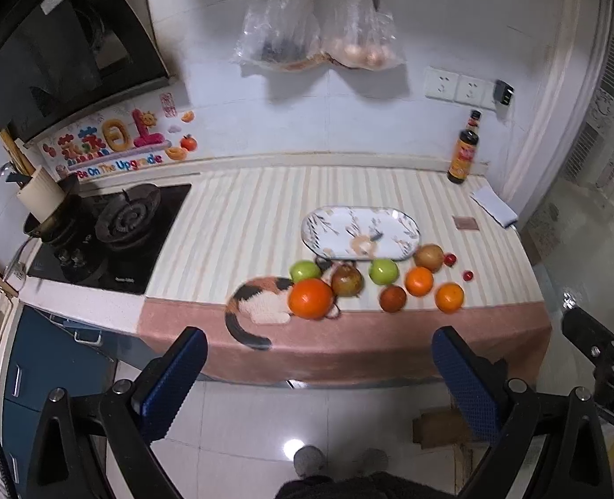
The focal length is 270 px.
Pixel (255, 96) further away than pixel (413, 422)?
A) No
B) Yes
A)
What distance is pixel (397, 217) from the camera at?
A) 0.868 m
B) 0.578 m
B)
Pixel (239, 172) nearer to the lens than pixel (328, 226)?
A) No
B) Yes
A)
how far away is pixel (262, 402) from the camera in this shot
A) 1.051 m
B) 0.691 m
A)
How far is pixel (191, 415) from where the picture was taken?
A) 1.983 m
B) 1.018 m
B)
